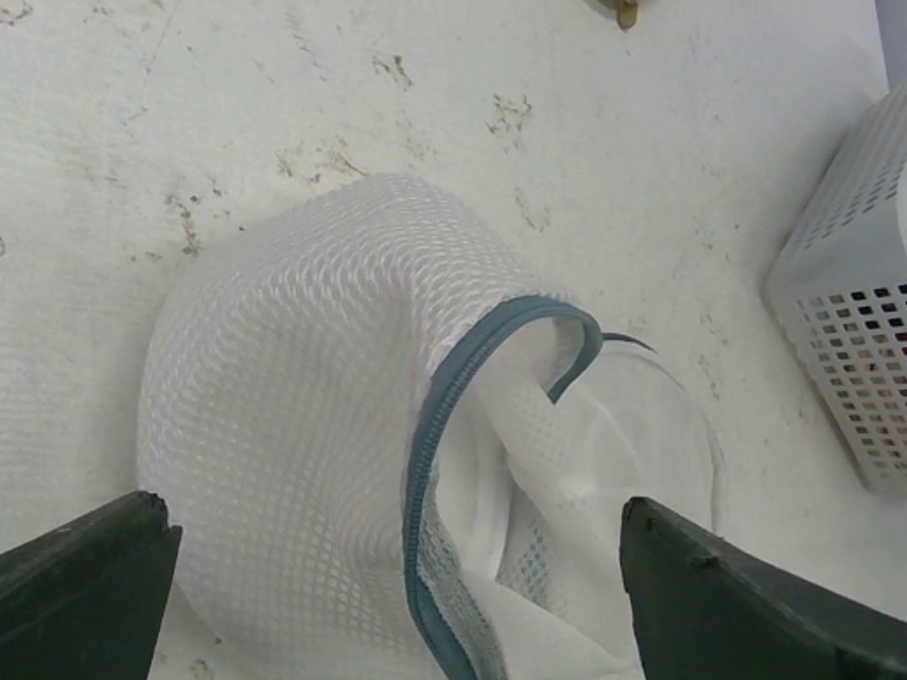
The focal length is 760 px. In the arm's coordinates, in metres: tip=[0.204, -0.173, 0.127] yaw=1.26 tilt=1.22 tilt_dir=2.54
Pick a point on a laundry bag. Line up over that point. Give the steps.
Laundry bag: at (310, 432)
Spot straight below the gripper: (392, 510)
Error right in the picture ≈ 0.002 m
Error up in the picture ≈ 0.023 m
Picture right, in the arm's axes = (cos(yaw), sin(yaw)) = (cos(1.26), sin(1.26)) = (0.306, 0.952)
Picture up, in the arm's axes = (-sin(yaw), cos(yaw)) = (-0.952, 0.306)
Move = error right × picture right + error up × picture up = 0.002 × (0.306, 0.952) + 0.023 × (-0.952, 0.306) = (-0.021, 0.009) m
Goal = tip + move = (0.204, -0.173) + (-0.021, 0.009) = (0.183, -0.164) m
Length of the move = √((-0.021)² + 0.009²) = 0.023 m
Already lined up (within 0.02 m)? 0.023 ≥ 0.02, so no
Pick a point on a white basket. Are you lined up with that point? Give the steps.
White basket: at (855, 298)
Spot straight below the gripper: (392, 510)
Error right in the picture ≈ 0.368 m
Error up in the picture ≈ 0.158 m
Picture right, in the arm's axes = (cos(yaw), sin(yaw)) = (cos(1.26), sin(1.26)) = (0.306, 0.952)
Picture up, in the arm's axes = (-sin(yaw), cos(yaw)) = (-0.952, 0.306)
Move = error right × picture right + error up × picture up = 0.368 × (0.306, 0.952) + 0.158 × (-0.952, 0.306) = (-0.038, 0.399) m
Goal = tip + move = (0.204, -0.173) + (-0.038, 0.399) = (0.166, 0.226) m
Length of the move = √((-0.038)² + 0.399²) = 0.401 m
Lined up (within 0.02 m)? 0.401 ≥ 0.02, so no
